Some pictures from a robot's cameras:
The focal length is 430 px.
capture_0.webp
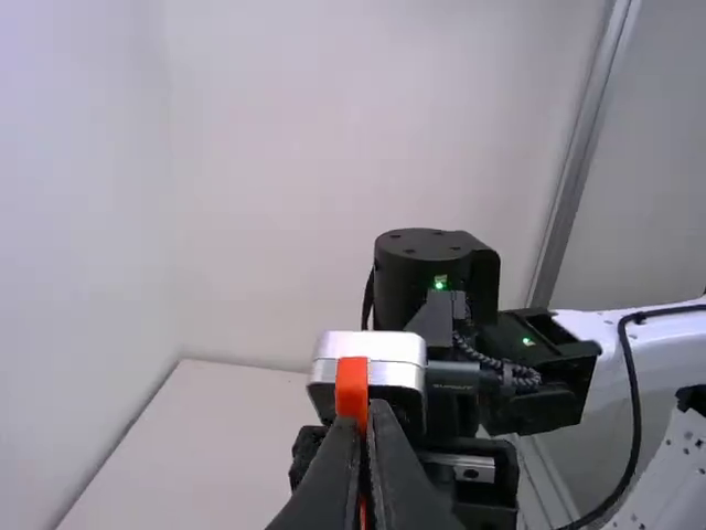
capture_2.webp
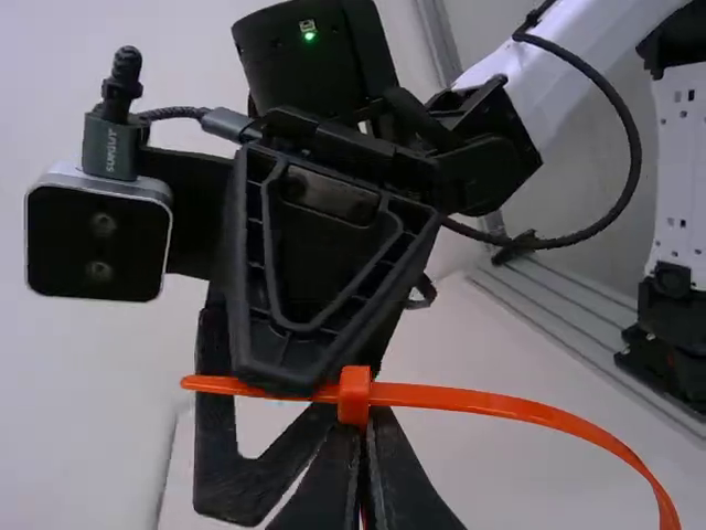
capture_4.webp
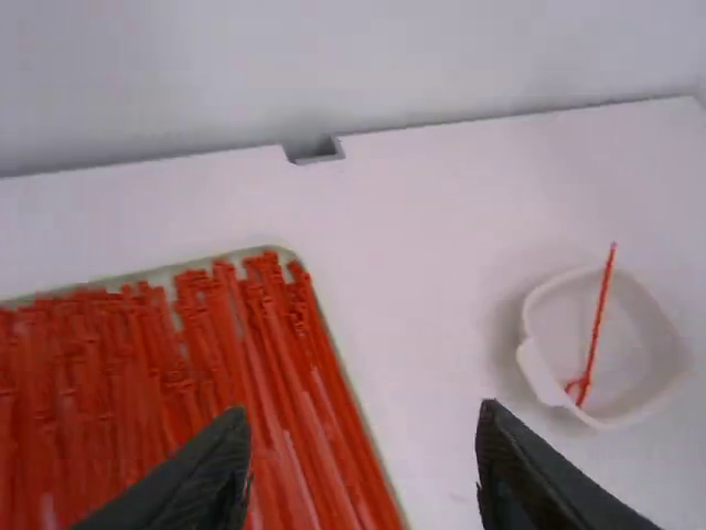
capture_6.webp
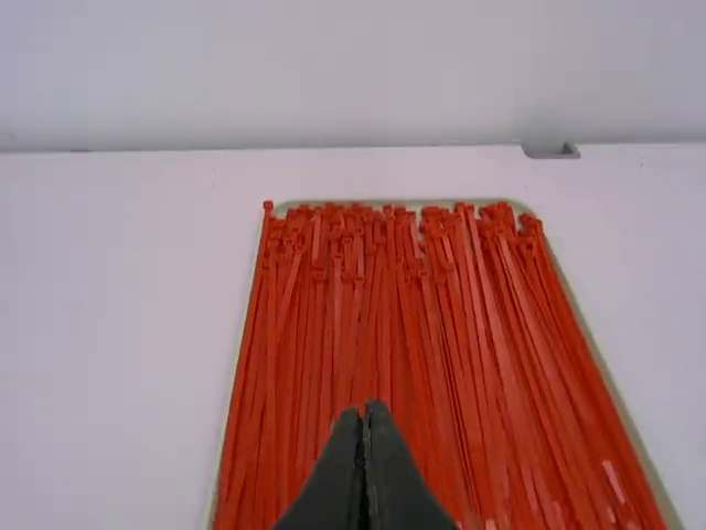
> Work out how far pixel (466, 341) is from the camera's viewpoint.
0.320 metres
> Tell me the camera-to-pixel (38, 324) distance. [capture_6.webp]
0.332 metres
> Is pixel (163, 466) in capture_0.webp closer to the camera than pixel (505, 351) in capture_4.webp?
no
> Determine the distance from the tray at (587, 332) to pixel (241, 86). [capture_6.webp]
0.428 metres
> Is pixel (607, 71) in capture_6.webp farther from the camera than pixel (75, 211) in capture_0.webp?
no
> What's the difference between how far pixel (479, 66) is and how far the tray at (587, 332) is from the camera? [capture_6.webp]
0.152 metres
